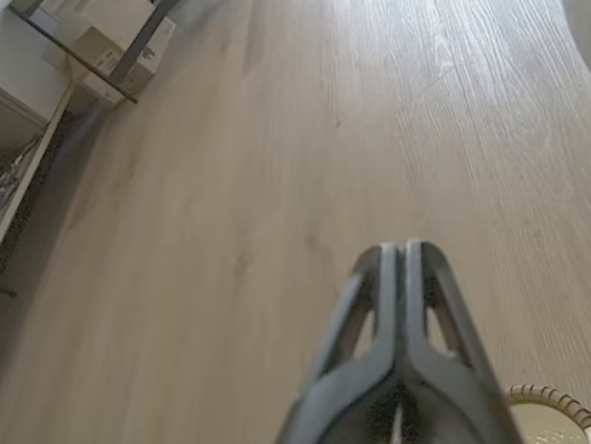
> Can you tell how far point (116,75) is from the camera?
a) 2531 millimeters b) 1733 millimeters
a
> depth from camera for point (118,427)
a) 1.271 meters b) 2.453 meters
a
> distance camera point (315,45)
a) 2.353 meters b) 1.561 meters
b
